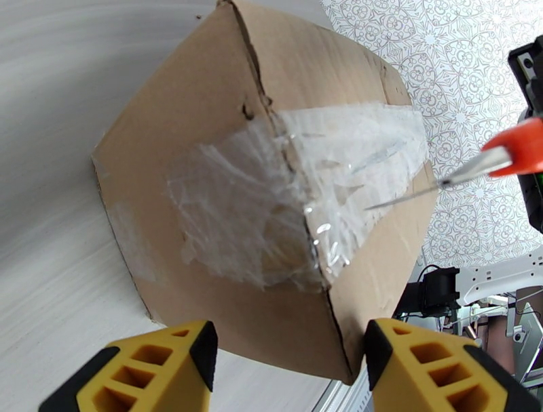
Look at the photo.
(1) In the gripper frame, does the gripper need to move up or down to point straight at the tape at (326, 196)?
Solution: Up
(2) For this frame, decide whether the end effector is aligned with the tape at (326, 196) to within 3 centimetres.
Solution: No
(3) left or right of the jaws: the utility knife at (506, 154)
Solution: Right
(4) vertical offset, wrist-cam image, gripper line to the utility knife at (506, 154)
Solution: Up 6.9 centimetres
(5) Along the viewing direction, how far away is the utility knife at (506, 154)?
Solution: Approximately 5.3 centimetres
